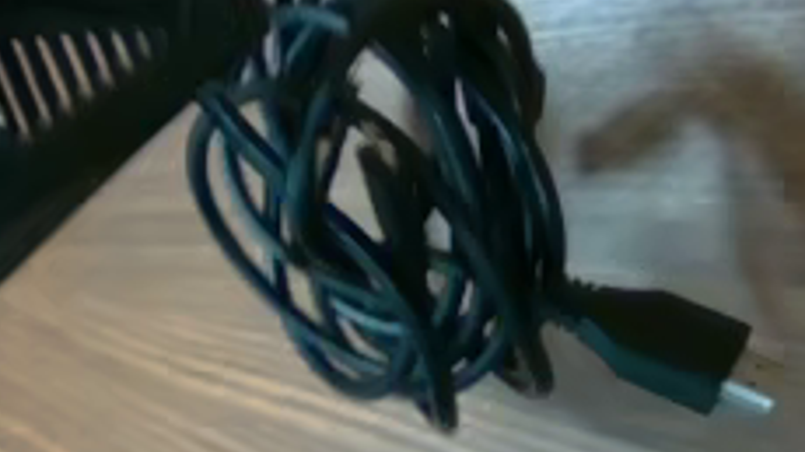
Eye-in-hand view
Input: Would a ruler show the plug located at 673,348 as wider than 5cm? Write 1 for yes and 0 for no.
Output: 0
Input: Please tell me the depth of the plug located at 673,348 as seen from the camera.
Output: Roughly 247mm from the viewpoint.
